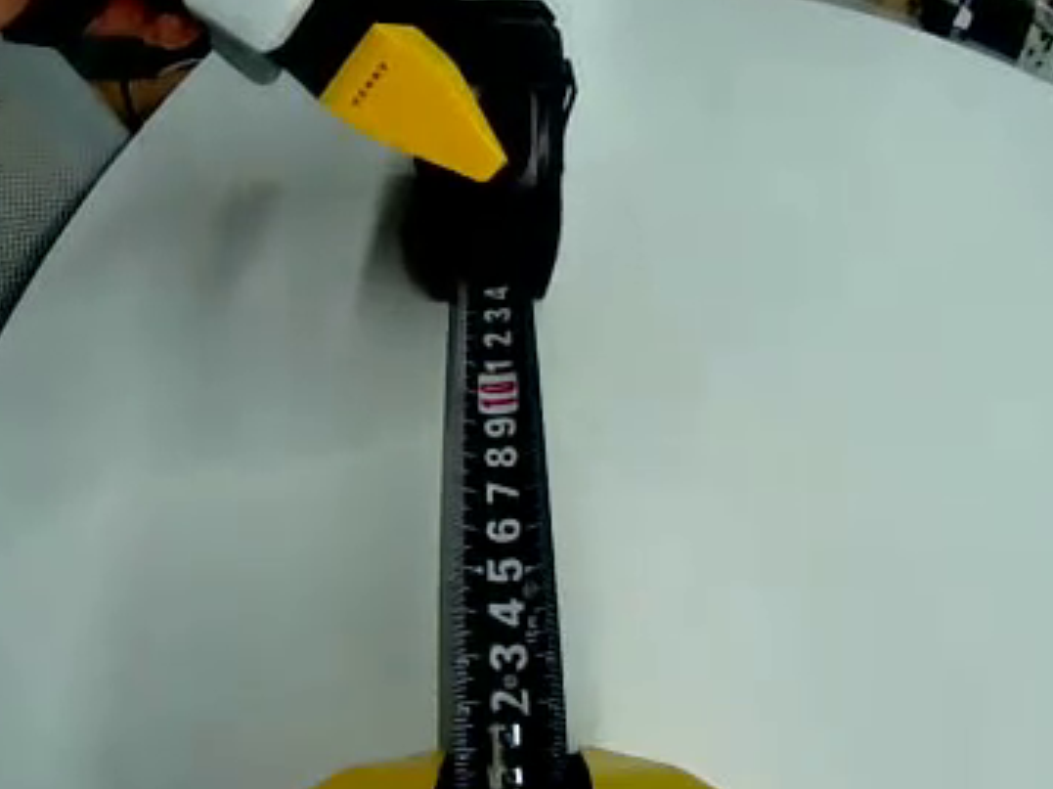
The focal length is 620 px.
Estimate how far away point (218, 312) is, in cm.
20.3
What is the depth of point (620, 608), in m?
0.146
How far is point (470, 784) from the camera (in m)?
0.111
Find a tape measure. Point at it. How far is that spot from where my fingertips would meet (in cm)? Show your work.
Where the fingertips would meet: at (515, 745), depth: about 12.5 cm
Tape measure: at (508, 740), depth: about 11.6 cm
Ahead = object depth - fingertip depth = 11.6 - 12.5 = -0.9 cm
Right of the fingertips: about -0.2 cm
Down from the fingertips: about -0.6 cm
Distance = sqrt(ahead^2 + right^2 + down^2) = sqrt((-0.9)^2 + (-0.2)^2 + (-0.6)^2) = 1.1 cm
